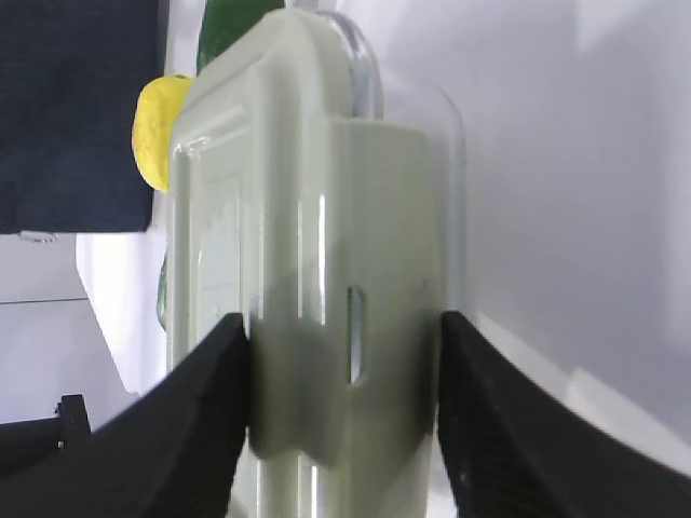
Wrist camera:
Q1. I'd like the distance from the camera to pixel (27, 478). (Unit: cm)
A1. 6.3 cm.

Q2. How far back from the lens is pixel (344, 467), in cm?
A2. 9.5 cm.

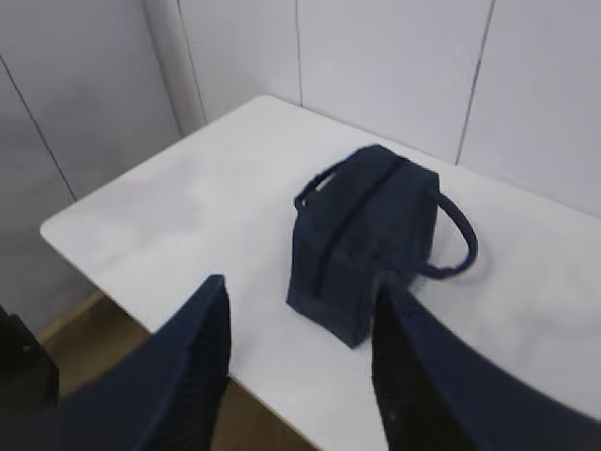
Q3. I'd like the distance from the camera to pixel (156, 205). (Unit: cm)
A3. 87.1 cm.

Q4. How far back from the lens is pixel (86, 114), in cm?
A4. 113.7 cm.

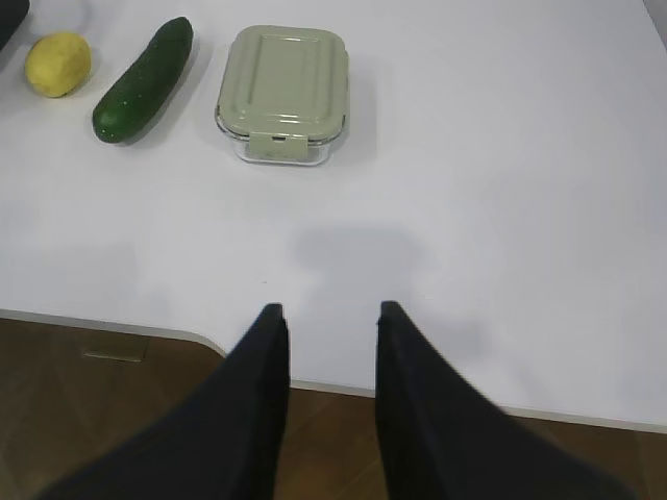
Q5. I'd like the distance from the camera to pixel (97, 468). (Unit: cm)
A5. 6.2 cm.

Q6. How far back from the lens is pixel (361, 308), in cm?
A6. 37.5 cm.

